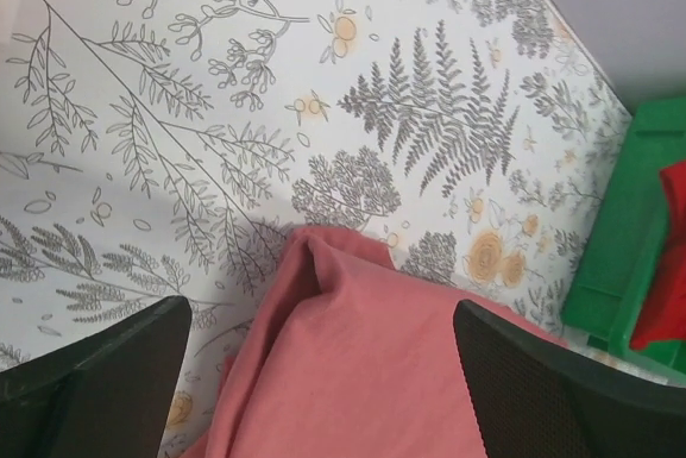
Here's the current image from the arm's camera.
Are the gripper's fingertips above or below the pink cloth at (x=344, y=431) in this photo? The gripper's fingertips appear above the pink cloth at (x=344, y=431) in the photo.
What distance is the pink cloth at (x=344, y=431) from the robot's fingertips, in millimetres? It's 131 millimetres.
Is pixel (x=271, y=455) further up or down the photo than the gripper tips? Pixel (x=271, y=455) is further down in the photo.
